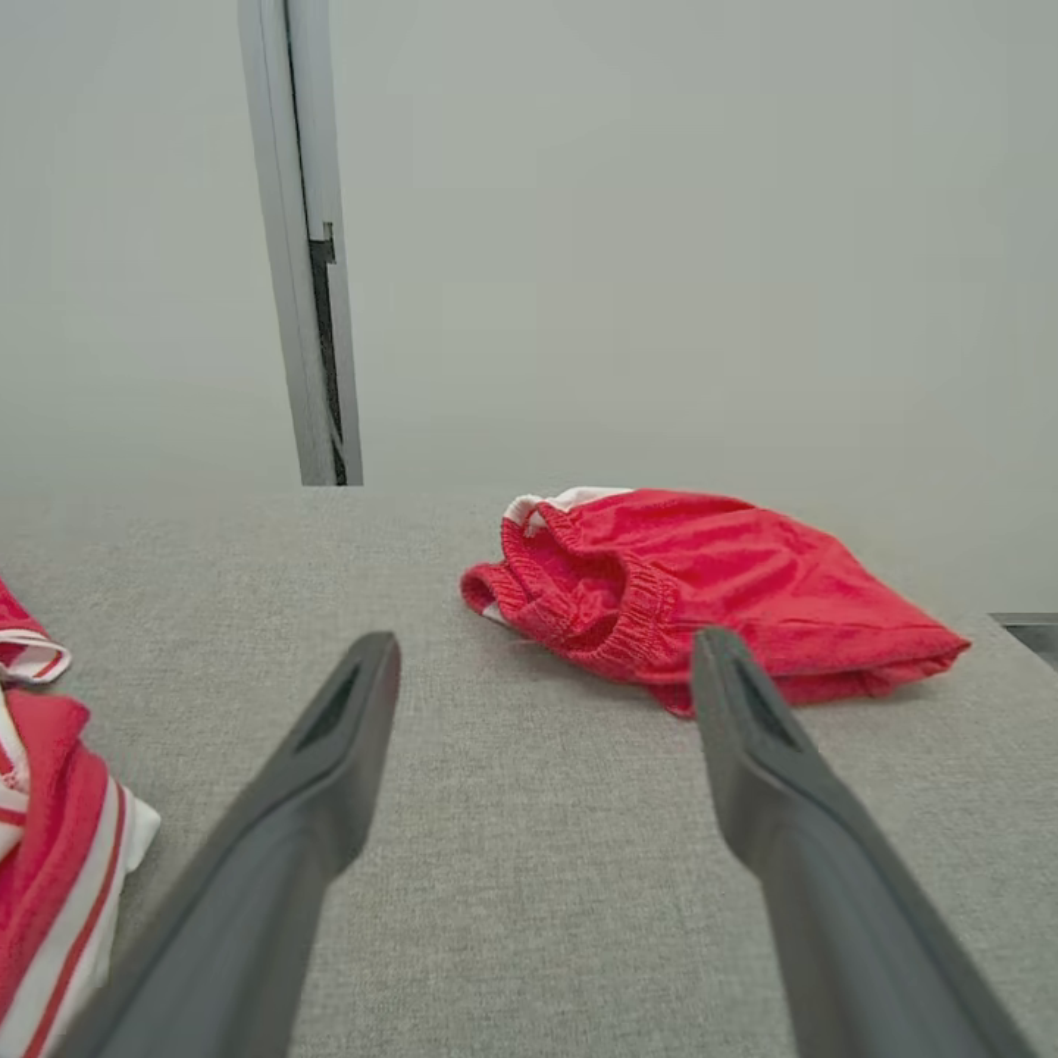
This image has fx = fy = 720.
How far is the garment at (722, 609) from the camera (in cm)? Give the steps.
Physical size ≈ 18.0 cm
Edge pixels: (513, 502), (885, 693)
Size in the image = √((885 − 513)² + (693 − 502)²) = 418 px
Distance = focal length × physical size / size in the image = 720 × 18.0 / 418 = 31.0 cm
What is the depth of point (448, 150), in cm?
52.6
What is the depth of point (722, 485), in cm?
69.7
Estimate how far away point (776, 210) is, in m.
0.58
